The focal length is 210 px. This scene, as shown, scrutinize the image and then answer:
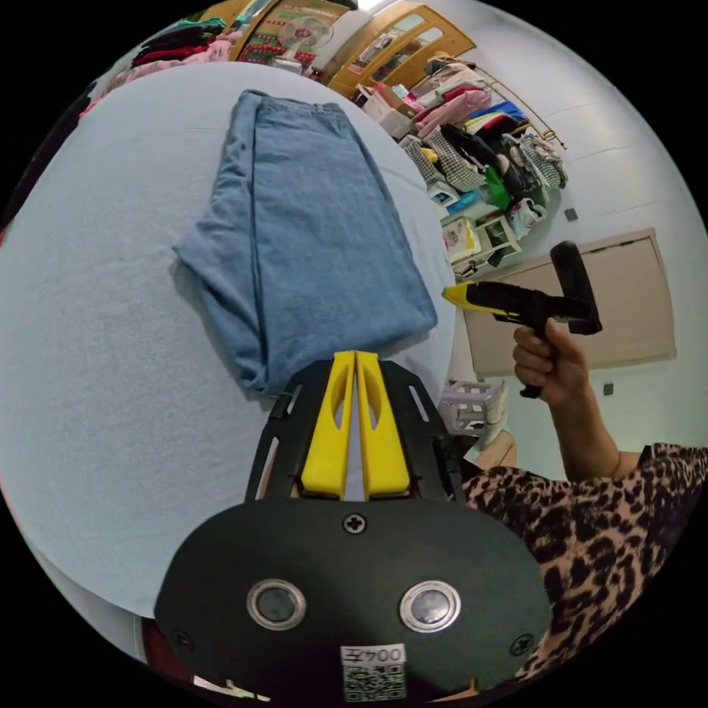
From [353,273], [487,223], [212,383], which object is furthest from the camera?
[487,223]

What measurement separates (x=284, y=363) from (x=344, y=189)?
283 millimetres

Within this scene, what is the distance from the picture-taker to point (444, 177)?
966 mm

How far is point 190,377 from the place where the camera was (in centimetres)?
16.8

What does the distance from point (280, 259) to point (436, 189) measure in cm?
130.7

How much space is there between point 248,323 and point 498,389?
1.556 m

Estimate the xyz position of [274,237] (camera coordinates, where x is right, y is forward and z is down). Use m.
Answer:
(-0.090, 0.212, -0.133)

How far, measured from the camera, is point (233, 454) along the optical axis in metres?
0.180

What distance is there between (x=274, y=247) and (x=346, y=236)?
111 millimetres

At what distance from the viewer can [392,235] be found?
1.067 feet

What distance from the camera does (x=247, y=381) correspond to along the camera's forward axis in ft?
0.623

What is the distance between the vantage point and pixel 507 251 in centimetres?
131.0

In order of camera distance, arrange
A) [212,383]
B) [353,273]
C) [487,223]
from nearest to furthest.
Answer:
[212,383], [353,273], [487,223]

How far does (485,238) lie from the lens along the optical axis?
4.328 ft

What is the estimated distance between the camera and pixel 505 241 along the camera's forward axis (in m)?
1.230

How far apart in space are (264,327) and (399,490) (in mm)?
182

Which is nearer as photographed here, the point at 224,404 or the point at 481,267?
the point at 224,404

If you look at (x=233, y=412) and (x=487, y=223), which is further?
(x=487, y=223)

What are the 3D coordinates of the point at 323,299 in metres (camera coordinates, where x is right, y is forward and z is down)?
(-0.034, 0.238, -0.063)

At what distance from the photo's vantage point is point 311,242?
0.797 ft

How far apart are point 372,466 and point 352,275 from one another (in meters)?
0.249

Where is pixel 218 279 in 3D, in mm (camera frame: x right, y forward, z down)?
(-127, 169, -71)

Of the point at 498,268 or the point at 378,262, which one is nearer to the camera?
the point at 378,262
